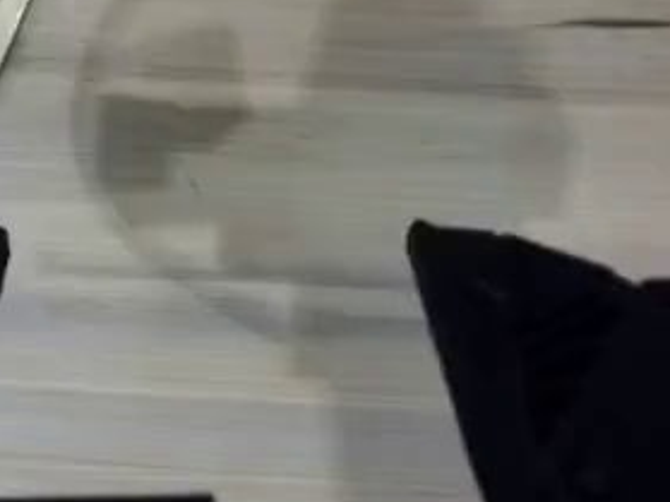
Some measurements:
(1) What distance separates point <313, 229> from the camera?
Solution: 38.9 cm.
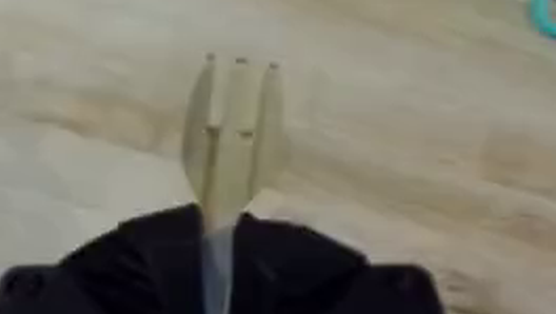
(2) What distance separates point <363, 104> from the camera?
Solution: 53.4 cm.
